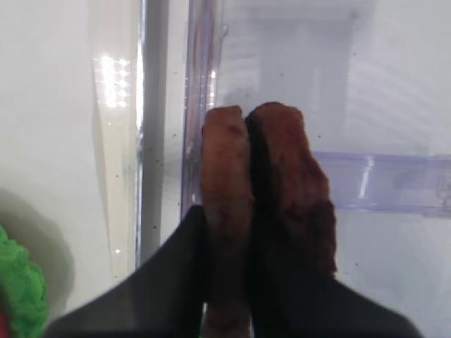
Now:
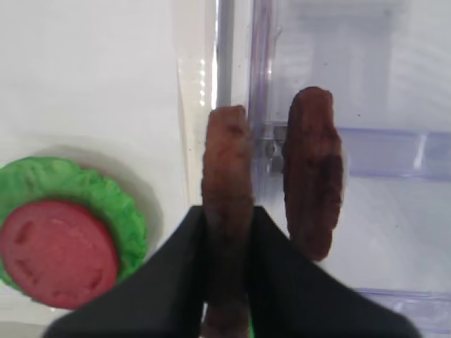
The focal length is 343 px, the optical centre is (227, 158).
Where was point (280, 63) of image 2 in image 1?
[226, 72]
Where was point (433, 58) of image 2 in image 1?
[400, 74]
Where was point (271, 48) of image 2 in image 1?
[215, 53]
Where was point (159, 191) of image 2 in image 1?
[69, 232]
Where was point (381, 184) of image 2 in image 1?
[342, 216]
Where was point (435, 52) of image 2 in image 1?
[402, 66]
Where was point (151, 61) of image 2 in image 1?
[56, 61]
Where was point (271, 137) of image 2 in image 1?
hidden
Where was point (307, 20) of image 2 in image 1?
[258, 20]
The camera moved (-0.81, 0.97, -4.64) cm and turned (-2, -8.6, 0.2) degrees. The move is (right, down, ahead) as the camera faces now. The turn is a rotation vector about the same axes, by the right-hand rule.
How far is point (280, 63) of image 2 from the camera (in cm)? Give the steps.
Match in image 1: (226, 72)
Lens distortion: small
With the camera's turn undone = (226, 72) rotated by (2, 8.6, -0.2) degrees = (278, 58)
Disparity in y = 58 - 63 = -5 px, too small to triangulate
Depth ≈ 22.2 cm
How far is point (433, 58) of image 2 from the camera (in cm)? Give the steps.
Match in image 1: (400, 74)
Lens distortion: small
With the camera's turn undone = (400, 74) rotated by (2, 8.6, -0.2) degrees = (472, 52)
Disparity in x = 472 - 433 = 39 px
Pixels from centre = 472 - 227 = 245 px
Depth = (focal length · move right - pixels from centre · move ahead) / disparity = (343 · (-0.81) - 245 · (-4.64)) / 39 = (-277.83 - (-1136.8)) / 39 = 858.97 / 39 = 22.0 cm
